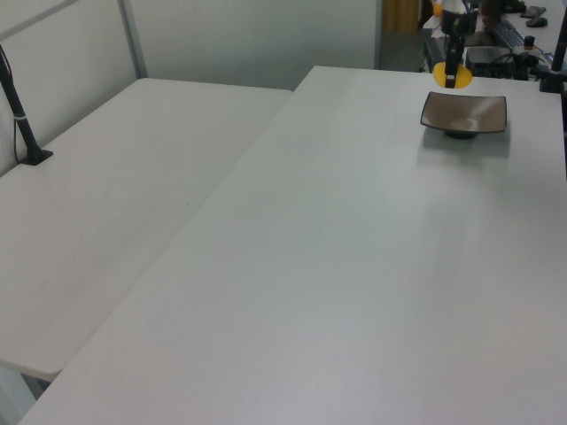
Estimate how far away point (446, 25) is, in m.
1.21
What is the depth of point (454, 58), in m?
1.21
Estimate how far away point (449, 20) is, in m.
1.20
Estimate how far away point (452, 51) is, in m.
1.21
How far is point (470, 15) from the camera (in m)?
1.19
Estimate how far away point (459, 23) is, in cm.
119.3
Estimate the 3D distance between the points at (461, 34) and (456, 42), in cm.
2.0
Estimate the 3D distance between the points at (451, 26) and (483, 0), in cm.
16.4
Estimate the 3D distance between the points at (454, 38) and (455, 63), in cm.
5.5
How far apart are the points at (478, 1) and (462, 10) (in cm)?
12.5
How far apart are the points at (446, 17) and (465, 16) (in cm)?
4.2
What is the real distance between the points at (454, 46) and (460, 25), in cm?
4.7
